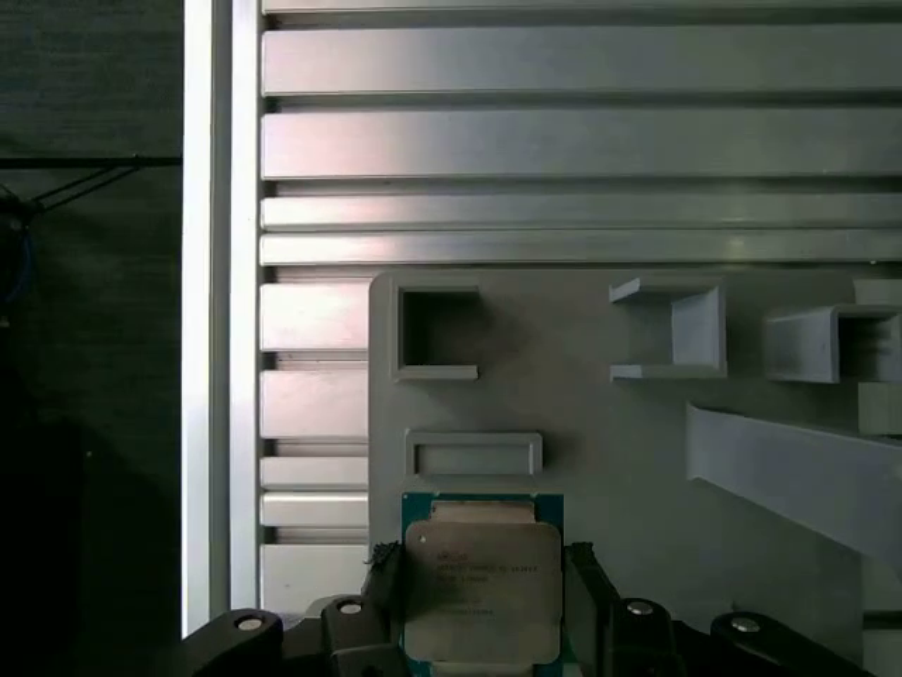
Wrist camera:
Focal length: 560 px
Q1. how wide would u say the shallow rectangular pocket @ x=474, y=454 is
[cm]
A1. Around 1.8 centimeters across.

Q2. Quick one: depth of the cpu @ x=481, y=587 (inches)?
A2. I'd estimate 5.9 inches.

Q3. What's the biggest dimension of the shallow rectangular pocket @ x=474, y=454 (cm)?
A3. Maybe 5.7 centimeters.

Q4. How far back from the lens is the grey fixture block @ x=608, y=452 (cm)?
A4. I'd say 24.7 centimeters.

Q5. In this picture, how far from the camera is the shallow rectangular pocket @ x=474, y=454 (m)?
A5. 0.239 meters, roughly.

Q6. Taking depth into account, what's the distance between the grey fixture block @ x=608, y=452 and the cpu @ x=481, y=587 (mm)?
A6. Around 117 millimeters, point to point.

